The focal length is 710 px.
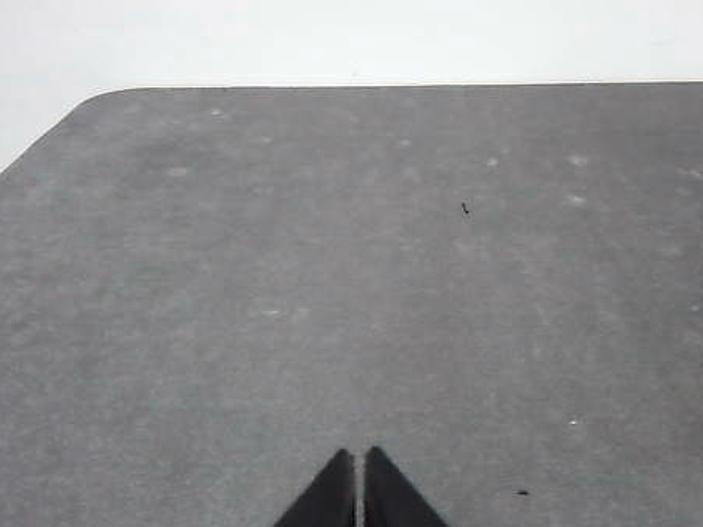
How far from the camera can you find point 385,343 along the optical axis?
0.345 m

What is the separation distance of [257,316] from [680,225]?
10.62 inches

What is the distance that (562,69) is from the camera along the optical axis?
69.4 cm

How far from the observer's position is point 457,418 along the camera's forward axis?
0.977ft

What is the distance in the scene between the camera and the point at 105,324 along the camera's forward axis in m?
0.365

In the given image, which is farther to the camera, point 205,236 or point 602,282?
point 205,236

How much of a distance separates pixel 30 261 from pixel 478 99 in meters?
0.424

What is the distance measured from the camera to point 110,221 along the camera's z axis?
466mm

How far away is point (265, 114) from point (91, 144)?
151mm

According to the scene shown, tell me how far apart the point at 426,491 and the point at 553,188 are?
294 mm

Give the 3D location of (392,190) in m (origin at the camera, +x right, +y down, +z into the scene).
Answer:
(0.029, -0.052, 0.501)

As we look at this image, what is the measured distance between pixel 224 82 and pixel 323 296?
40.0cm

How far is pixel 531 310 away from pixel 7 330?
0.877 feet

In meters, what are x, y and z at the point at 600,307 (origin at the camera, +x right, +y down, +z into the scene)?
(0.129, 0.023, 0.368)

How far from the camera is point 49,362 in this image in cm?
33.8

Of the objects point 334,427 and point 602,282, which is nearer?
point 334,427

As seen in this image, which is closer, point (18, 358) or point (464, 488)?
point (464, 488)

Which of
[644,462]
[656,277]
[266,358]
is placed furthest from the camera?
[656,277]

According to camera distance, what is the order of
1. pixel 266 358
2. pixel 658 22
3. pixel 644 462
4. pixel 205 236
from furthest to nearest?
pixel 658 22 → pixel 205 236 → pixel 266 358 → pixel 644 462

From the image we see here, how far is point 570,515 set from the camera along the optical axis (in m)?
0.253

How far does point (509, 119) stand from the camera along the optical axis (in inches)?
24.37

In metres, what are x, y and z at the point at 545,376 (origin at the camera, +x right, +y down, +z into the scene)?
(0.088, 0.051, 0.320)

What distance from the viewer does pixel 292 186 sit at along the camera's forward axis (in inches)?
20.07
